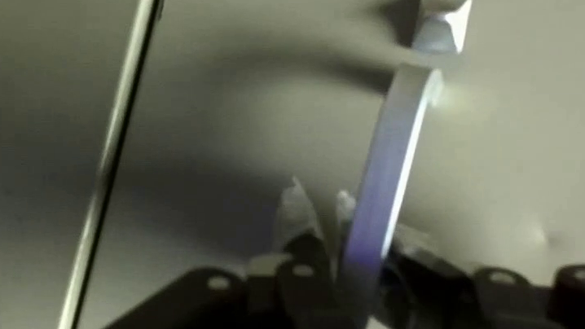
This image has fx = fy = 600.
Camera distance of the silver handle at pixel (389, 151) (cm)? Format: JSON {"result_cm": 15.1}
What is the distance between pixel (523, 160) and the silver handle at pixel (389, 151), measured point to point (cm)? Format: JSON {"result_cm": 5.3}
what is distance of pixel (575, 177) to the camera
Use cm. Format: JSON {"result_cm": 18.0}
